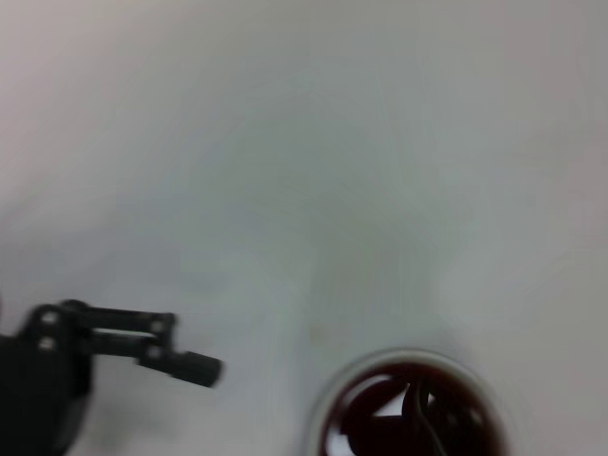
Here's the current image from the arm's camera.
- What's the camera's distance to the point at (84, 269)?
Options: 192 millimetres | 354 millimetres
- 354 millimetres
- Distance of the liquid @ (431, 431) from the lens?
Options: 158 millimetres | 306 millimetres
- 306 millimetres
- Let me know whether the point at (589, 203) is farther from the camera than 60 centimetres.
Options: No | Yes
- No
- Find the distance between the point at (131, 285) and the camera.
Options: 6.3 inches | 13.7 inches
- 13.7 inches
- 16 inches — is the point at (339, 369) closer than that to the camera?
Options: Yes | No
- Yes
